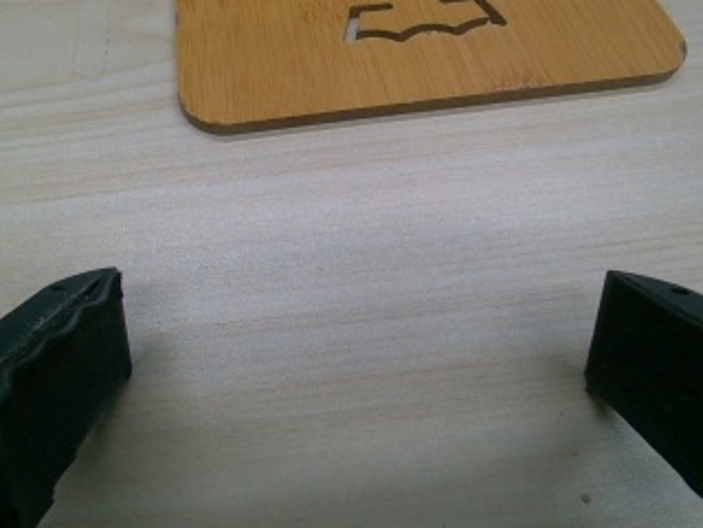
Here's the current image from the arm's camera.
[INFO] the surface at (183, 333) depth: 4.1 in
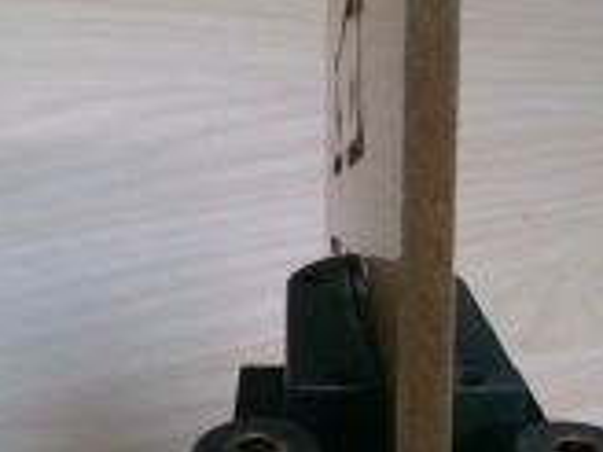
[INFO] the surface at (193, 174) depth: 11.2 in
